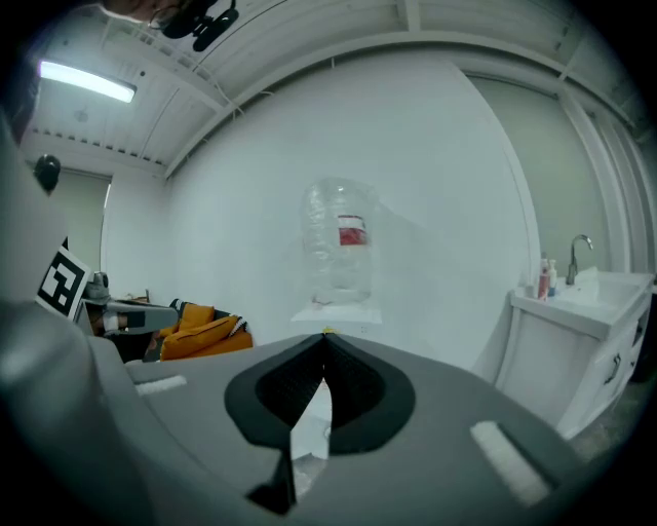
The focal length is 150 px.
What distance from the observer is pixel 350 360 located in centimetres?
7.7

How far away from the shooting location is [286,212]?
0.75 meters

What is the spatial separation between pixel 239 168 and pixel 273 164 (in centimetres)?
30.9

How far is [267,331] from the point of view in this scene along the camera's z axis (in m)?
0.82

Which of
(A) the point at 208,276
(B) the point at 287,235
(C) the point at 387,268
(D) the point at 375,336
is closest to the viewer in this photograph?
(D) the point at 375,336

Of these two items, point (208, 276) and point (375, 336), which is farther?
point (208, 276)

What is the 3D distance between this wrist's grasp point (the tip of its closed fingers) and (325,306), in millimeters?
490

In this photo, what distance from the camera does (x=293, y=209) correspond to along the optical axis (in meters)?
0.74

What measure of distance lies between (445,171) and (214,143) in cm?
174.0

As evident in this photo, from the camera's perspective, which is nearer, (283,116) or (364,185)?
(364,185)

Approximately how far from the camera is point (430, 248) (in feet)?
1.76

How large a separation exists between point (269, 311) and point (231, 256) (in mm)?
437

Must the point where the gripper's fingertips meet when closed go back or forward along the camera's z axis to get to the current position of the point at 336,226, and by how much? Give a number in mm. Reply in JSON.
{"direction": "forward", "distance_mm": 477}

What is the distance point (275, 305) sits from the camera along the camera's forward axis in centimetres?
78.8

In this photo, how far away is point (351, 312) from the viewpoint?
526 mm

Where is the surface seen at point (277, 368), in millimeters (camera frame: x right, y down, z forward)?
(-23, 53, 63)

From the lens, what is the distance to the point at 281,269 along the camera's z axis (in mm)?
768

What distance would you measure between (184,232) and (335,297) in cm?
158.4

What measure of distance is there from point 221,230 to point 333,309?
36.45 inches

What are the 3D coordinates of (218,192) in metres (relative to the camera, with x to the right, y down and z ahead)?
(-0.805, -0.483, 0.962)

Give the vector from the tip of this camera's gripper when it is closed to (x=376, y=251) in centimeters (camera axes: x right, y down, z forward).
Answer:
(20.7, -8.0, 50.5)

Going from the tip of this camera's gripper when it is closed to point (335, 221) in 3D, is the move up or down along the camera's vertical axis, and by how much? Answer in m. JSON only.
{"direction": "up", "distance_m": 0.193}

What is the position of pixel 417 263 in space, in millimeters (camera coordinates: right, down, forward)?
(353, 22, 556)

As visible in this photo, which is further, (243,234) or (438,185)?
(243,234)

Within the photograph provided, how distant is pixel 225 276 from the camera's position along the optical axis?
932 mm

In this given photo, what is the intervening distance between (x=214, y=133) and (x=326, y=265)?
1.70m

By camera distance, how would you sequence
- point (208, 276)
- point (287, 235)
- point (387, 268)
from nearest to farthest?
point (387, 268) → point (287, 235) → point (208, 276)
